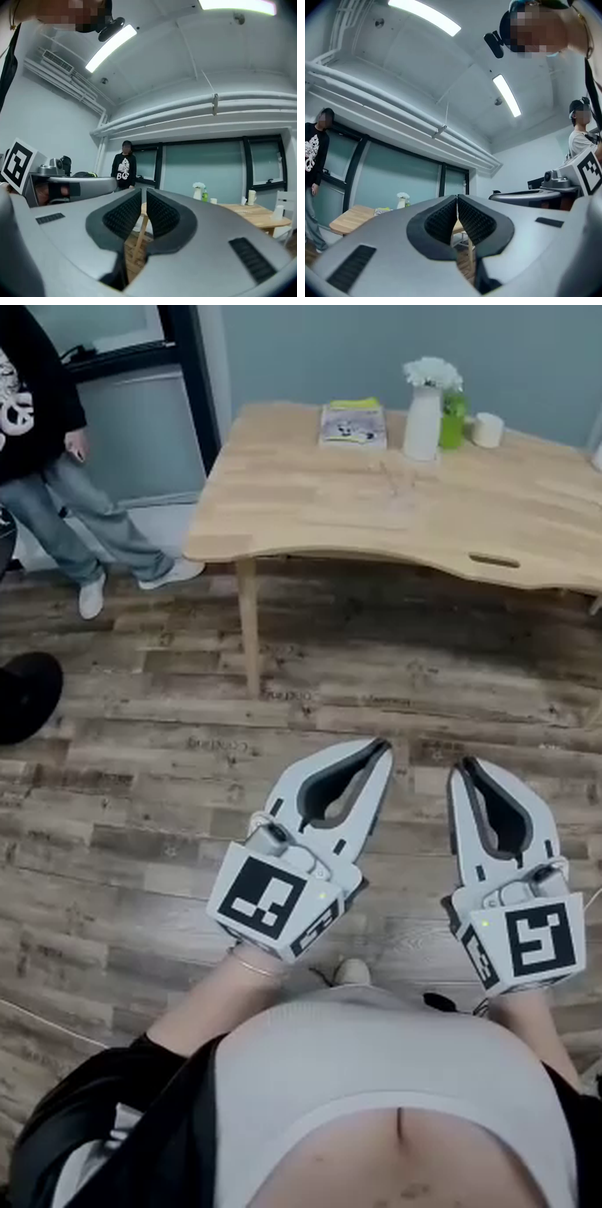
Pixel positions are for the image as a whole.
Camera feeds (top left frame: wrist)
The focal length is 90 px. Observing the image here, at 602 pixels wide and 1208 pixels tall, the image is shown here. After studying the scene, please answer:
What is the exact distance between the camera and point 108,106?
8.771 ft

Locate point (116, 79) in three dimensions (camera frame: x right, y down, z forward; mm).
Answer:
(-858, -1871, 1891)

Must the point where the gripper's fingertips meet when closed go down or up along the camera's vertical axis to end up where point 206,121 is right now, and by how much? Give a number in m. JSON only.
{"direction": "up", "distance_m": 0.499}

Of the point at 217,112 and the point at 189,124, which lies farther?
the point at 189,124

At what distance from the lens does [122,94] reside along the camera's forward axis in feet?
7.88

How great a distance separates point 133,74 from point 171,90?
103.6 cm

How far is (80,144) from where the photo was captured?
2043 mm

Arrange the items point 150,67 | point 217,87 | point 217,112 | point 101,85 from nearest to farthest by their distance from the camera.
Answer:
point 217,112 < point 217,87 < point 150,67 < point 101,85

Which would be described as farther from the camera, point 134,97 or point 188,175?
point 134,97

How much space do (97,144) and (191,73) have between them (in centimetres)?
319.3

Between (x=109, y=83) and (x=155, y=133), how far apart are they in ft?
6.58

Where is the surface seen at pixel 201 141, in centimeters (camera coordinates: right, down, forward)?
(99.9, -13.4, 152.7)

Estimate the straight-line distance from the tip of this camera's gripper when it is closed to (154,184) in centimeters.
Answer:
172.6

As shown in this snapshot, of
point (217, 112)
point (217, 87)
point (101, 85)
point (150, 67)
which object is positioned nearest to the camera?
point (217, 112)

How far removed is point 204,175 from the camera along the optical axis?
1365mm

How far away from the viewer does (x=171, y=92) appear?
1.72m

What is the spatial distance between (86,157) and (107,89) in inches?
83.87

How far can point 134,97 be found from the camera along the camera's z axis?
92.58 inches

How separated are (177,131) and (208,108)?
651 millimetres

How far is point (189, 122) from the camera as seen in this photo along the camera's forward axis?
140.3 centimetres

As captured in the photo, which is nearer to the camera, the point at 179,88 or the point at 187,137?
the point at 187,137

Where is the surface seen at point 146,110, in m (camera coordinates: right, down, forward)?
(-0.030, -0.596, 1.300)

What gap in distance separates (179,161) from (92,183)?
5.655 feet

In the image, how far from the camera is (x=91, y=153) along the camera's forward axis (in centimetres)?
229.9

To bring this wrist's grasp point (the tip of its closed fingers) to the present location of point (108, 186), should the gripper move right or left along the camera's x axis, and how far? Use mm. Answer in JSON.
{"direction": "left", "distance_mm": 55}

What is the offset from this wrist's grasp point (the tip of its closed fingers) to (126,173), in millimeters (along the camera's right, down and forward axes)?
(-382, 398, 1378)

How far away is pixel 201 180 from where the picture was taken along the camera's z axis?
1.38m
